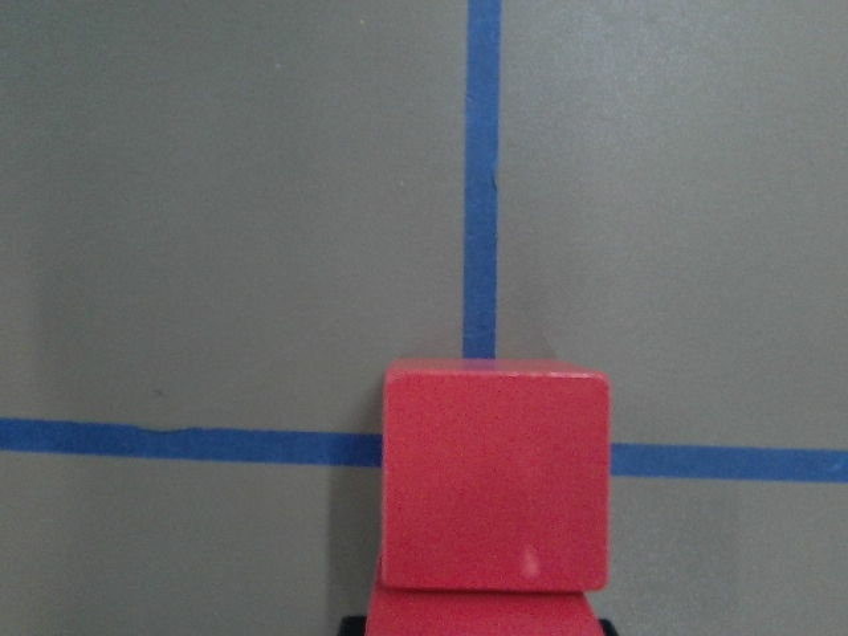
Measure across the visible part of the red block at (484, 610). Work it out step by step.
Actual span ≈ 5.1 cm
Edge pixels: (370, 610), (591, 610)
Span in pixels = 591 - 370 = 221 px
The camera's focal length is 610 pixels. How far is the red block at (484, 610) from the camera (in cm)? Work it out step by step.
Depth = focal length * actual span / span in pixels = 610 * 5.1 / 221 = 14.1 cm
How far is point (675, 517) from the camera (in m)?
0.19
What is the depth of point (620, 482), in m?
0.19
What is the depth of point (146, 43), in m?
0.19
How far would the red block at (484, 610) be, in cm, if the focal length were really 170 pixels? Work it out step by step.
Depth = focal length * actual span / span in pixels = 170 * 5.1 / 221 = 3.9 cm
